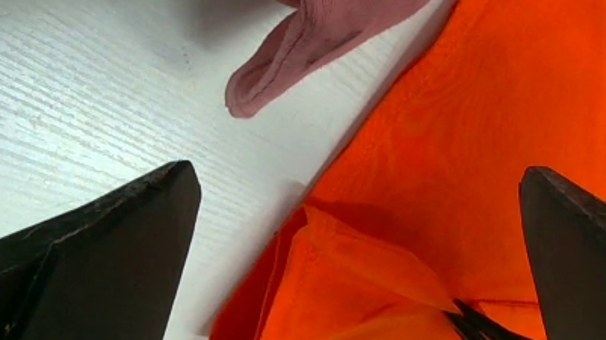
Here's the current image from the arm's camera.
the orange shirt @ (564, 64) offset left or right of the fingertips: right 11.7 cm
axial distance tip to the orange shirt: 16.8 cm
